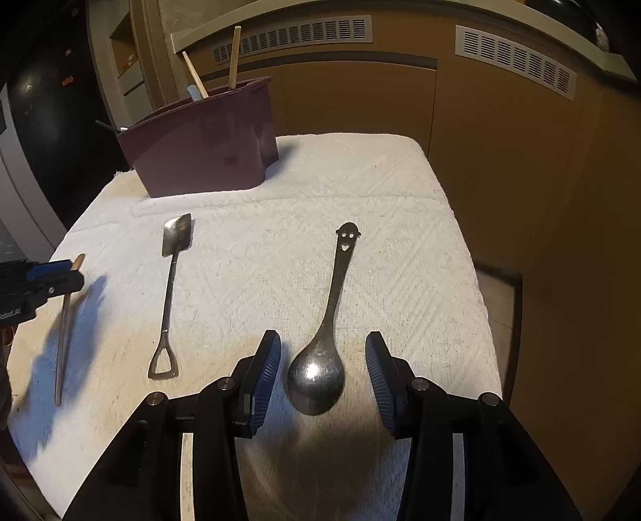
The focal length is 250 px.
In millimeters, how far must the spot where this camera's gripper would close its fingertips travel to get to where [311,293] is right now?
35

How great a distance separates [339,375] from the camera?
11.9 cm

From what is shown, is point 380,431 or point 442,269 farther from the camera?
point 442,269

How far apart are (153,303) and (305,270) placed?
122 mm

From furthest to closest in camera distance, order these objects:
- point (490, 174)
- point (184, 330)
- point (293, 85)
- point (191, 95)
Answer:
point (293, 85), point (490, 174), point (191, 95), point (184, 330)

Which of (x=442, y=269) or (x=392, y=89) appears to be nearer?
(x=442, y=269)

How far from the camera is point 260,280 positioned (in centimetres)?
16.5

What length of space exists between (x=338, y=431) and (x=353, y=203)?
6.86 inches

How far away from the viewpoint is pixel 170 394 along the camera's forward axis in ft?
0.380

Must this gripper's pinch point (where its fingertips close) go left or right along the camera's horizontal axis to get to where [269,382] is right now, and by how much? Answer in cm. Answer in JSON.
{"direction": "left", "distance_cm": 2.4}

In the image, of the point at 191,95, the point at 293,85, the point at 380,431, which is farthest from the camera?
the point at 293,85

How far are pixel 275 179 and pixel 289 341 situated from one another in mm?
178

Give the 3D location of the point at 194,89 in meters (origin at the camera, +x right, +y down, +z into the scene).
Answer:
(-0.155, -0.221, 0.209)

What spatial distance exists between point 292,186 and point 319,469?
23.2 cm

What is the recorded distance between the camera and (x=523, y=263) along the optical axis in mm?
598

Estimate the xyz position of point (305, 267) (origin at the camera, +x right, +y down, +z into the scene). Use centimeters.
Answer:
(-1.1, -0.3, 16.9)

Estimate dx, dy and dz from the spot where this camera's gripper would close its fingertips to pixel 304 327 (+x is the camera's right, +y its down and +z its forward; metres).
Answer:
(-0.011, -0.004, 0.012)

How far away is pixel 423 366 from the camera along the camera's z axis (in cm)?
12.0

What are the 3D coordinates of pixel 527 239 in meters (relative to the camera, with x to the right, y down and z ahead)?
(0.606, -0.094, 0.538)

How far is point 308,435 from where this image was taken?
103 mm

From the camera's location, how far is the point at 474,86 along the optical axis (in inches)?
13.90

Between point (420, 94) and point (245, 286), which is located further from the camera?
point (420, 94)

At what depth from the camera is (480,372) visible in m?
0.111

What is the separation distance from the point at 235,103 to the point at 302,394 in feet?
0.741

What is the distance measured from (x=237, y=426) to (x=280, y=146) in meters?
0.326

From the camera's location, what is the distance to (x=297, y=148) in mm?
292

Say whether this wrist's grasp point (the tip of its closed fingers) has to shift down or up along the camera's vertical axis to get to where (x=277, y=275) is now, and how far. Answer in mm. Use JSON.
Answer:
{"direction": "up", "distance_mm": 34}
